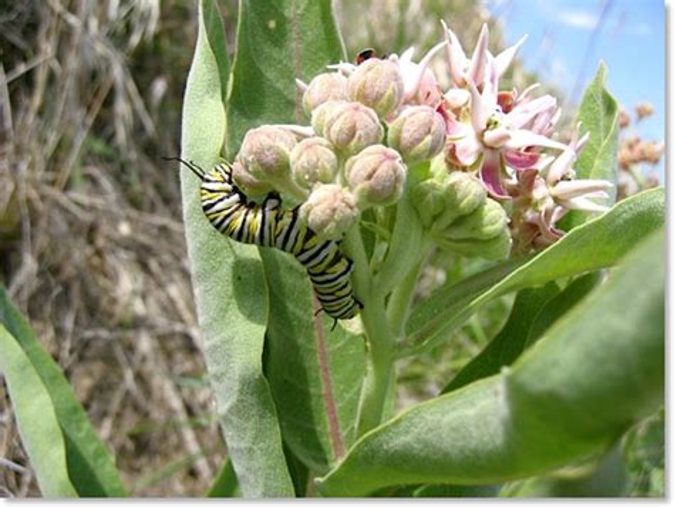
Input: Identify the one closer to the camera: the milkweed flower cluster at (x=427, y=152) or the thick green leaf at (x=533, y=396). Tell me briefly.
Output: The thick green leaf is closer to the camera.
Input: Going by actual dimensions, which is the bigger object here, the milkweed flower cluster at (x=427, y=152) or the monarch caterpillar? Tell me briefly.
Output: The milkweed flower cluster comes out bigger.
